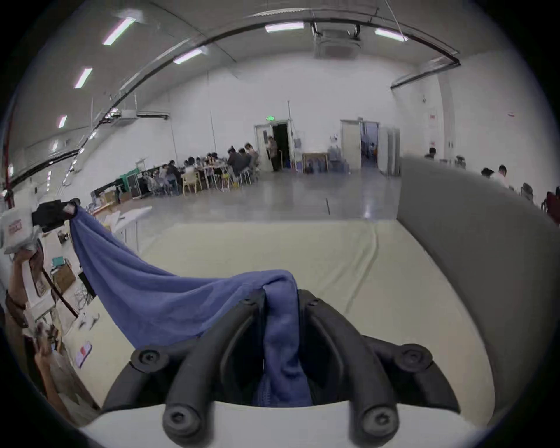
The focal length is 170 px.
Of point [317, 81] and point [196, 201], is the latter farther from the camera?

No

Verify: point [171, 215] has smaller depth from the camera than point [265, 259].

No

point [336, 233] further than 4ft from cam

No

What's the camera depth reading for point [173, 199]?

15.8ft

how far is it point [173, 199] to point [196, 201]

5.3ft

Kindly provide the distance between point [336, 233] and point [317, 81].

23.4ft

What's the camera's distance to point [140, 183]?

19.7ft

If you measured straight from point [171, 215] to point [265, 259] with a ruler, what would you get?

11.4ft

